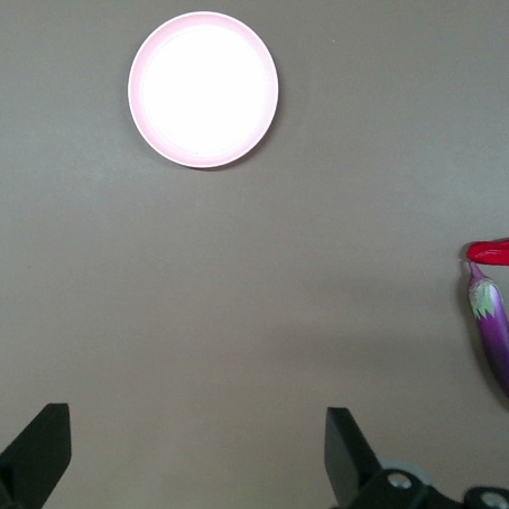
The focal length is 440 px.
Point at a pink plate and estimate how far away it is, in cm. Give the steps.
Location: (203, 86)
Opposite edges: (149, 143), (257, 35)
Span in the image = sqrt((257 - 149)^2 + (143 - 35)^2) = 153 px
Actual span ≈ 19.7 cm
Depth = focal length * actual span / span in the image = 440 * 19.7 / 153 = 56.7 cm
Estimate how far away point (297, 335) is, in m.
0.632
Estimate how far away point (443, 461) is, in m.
0.646
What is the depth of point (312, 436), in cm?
65.0
